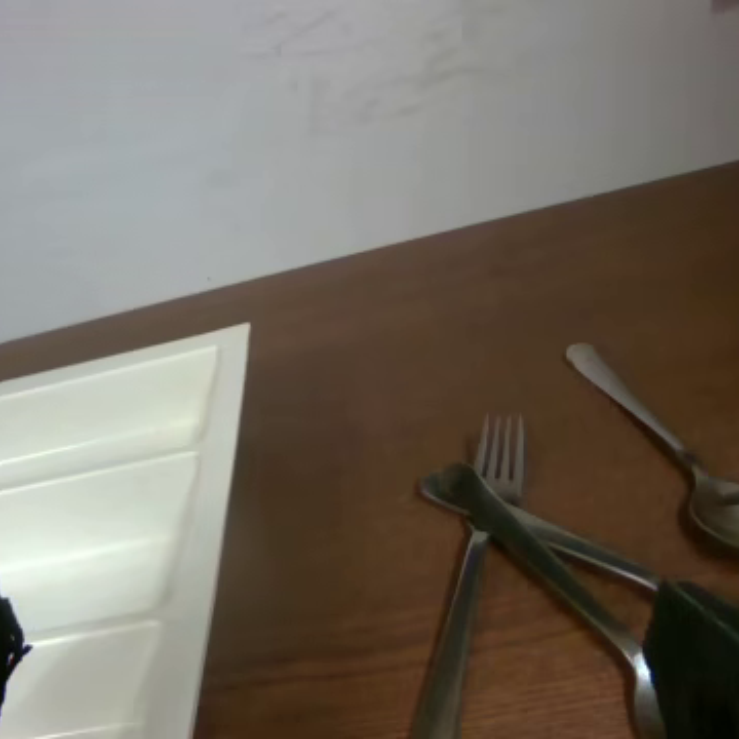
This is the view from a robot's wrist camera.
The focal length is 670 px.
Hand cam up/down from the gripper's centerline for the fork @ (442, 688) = down
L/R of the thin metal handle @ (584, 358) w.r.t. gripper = right
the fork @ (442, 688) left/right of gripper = right
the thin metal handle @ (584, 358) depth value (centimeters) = 40
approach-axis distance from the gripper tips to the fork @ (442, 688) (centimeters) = 11
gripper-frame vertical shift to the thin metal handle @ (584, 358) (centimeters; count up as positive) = -9
